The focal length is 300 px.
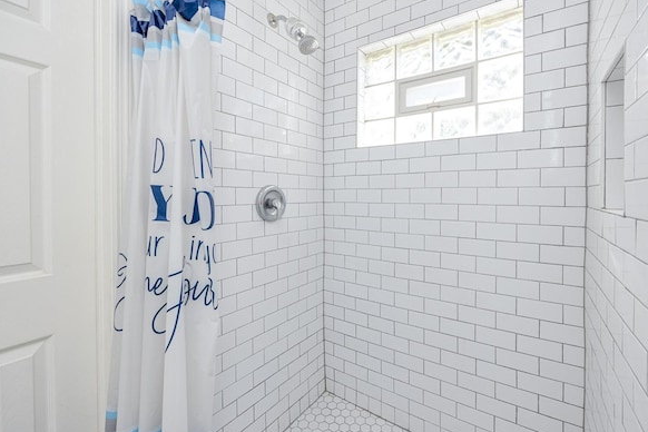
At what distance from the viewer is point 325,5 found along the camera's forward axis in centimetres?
194

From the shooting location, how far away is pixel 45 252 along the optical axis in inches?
37.9

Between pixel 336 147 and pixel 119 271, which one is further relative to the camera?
pixel 336 147

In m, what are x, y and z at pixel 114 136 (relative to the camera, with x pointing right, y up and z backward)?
(-0.73, 0.28, -1.07)

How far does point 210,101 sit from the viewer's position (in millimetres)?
1033

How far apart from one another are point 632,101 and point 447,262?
1.05 meters

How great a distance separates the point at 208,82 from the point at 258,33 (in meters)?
0.69

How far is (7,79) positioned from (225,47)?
76 cm

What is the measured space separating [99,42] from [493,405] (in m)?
2.23

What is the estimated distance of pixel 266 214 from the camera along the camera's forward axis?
5.04 feet

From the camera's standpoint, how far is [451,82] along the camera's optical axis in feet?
5.28

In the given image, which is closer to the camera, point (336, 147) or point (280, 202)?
point (280, 202)

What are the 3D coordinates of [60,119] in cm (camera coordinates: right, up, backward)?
(-84, 31, -99)

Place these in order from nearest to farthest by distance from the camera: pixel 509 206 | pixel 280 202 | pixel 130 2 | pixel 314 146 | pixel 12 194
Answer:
1. pixel 12 194
2. pixel 130 2
3. pixel 509 206
4. pixel 280 202
5. pixel 314 146

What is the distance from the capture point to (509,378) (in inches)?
53.4

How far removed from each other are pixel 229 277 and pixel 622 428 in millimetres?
1354

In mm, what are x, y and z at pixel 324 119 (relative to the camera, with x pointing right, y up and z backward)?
(9, 636, -1958)

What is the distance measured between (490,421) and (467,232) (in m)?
0.92

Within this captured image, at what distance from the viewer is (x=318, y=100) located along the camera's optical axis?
1921mm

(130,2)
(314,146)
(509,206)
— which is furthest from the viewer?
(314,146)

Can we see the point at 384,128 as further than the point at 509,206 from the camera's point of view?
Yes

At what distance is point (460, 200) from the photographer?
1.48 meters

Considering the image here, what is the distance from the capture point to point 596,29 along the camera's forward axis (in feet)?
3.34
